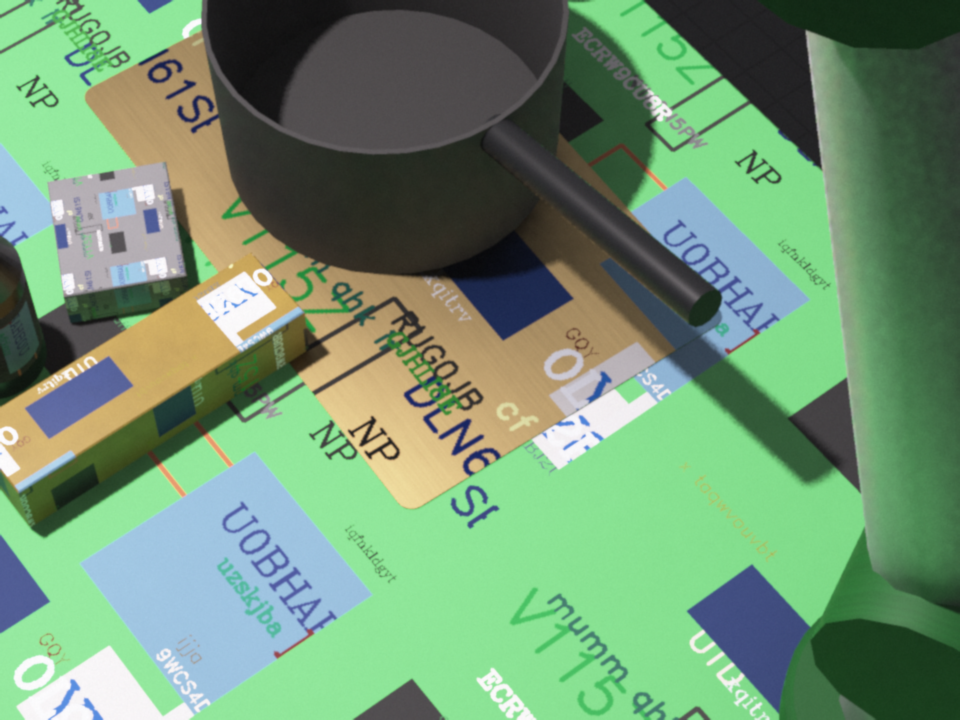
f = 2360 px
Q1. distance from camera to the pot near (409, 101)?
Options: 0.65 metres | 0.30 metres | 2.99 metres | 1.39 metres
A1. 1.39 metres

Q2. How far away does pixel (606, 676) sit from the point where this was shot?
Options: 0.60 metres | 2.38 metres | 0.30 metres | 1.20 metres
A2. 1.20 metres

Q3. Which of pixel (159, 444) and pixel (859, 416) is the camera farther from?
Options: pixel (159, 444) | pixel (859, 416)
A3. pixel (159, 444)

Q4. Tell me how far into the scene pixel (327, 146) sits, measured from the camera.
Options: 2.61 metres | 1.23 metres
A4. 1.23 metres

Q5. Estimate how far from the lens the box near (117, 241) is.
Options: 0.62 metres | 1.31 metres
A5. 1.31 metres

